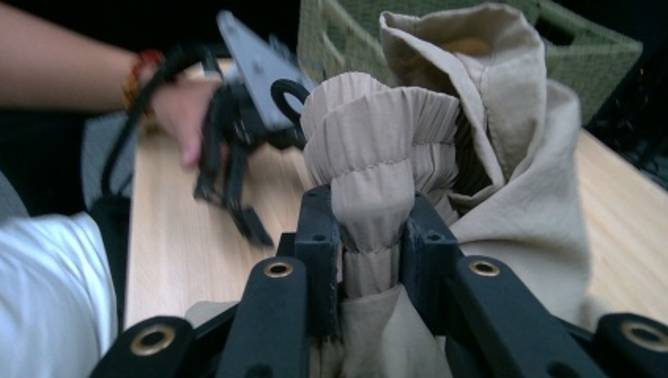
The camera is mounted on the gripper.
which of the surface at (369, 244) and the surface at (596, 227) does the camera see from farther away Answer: the surface at (596, 227)
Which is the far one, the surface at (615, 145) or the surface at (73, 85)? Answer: the surface at (615, 145)
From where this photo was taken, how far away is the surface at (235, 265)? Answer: 0.271 metres
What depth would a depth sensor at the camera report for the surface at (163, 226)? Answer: 0.286 metres
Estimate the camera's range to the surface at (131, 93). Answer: 0.337 metres
